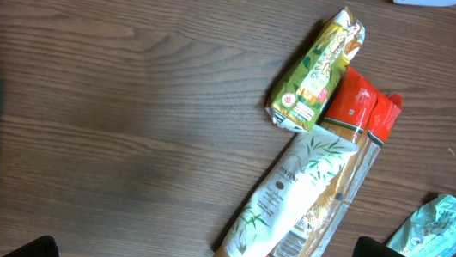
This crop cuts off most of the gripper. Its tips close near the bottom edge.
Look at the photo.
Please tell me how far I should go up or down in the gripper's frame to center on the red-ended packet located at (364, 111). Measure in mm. down by 21 millimeters
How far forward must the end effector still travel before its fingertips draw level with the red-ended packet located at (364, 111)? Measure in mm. 228 millimeters
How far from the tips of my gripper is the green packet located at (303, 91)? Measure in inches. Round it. 10 inches
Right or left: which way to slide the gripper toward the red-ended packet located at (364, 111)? right
